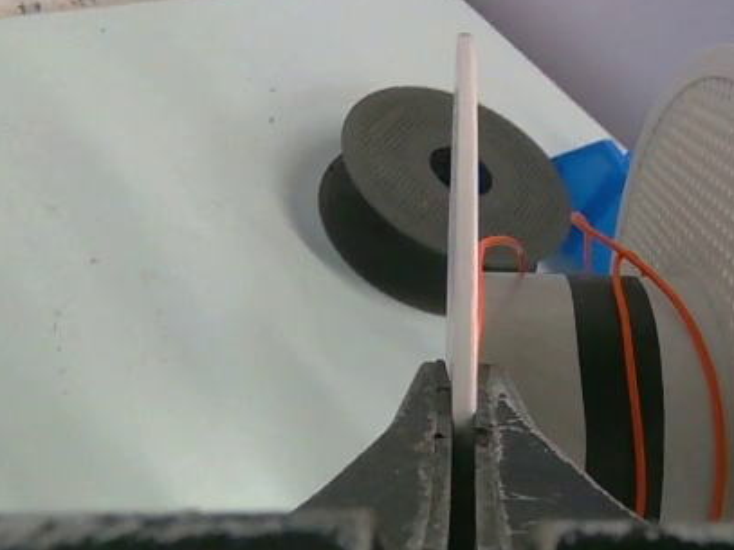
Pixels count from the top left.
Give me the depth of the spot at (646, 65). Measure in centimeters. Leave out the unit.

86.5

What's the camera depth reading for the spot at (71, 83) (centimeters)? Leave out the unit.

64.0

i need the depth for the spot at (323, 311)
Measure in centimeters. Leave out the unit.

57.0

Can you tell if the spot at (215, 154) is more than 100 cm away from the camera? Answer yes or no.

no

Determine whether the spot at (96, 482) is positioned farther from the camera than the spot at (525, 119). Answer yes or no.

no

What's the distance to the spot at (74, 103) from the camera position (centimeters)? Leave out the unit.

62.8

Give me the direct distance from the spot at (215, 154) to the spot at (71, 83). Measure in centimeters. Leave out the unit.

12.1

